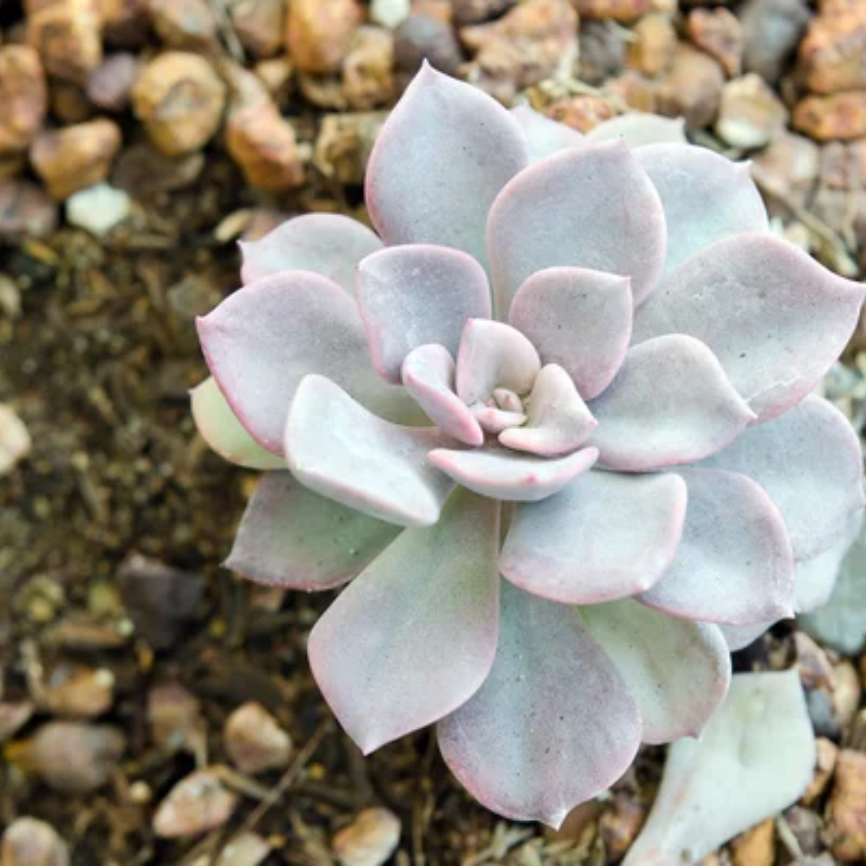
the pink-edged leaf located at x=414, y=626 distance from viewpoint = 27.3 cm
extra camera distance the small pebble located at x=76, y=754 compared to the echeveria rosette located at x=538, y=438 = 8.3 cm
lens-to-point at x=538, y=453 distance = 27.0 cm
